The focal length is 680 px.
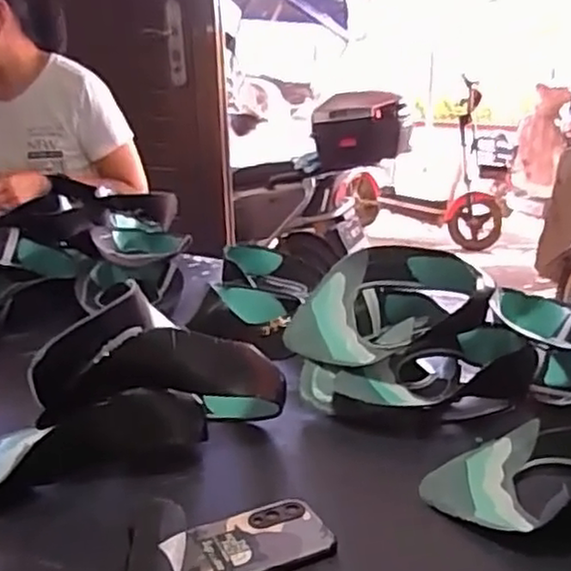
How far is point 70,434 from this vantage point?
0.662 metres

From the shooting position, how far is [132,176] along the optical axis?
1.667 meters

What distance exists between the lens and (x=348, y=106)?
261.3 cm

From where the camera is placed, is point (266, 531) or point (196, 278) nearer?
point (266, 531)

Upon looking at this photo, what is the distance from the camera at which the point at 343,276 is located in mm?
875

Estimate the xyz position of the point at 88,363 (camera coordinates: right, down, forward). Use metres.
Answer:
(-0.190, 0.079, 0.674)

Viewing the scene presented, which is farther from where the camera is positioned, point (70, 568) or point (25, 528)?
point (25, 528)

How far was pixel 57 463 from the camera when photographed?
0.656 m

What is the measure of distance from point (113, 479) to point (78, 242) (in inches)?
25.97

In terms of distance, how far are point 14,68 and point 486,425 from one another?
132.2 centimetres

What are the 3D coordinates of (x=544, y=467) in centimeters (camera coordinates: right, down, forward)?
(26.6, 18.6, 66.5)

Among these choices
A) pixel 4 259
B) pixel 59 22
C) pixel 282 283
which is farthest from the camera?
pixel 59 22

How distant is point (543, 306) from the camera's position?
0.952 m

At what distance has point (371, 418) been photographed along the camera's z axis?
0.766 meters

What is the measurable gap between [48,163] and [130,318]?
1059 millimetres

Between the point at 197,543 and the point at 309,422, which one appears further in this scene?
the point at 309,422

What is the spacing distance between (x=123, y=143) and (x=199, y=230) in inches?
41.91

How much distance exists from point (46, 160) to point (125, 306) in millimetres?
1054

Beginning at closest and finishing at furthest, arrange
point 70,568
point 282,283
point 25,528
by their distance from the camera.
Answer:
point 70,568 → point 25,528 → point 282,283

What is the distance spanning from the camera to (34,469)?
0.650m

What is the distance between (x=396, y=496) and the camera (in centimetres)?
63.5

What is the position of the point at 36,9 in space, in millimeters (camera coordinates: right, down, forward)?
(-543, -593, 1660)

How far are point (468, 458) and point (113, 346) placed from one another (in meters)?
0.374
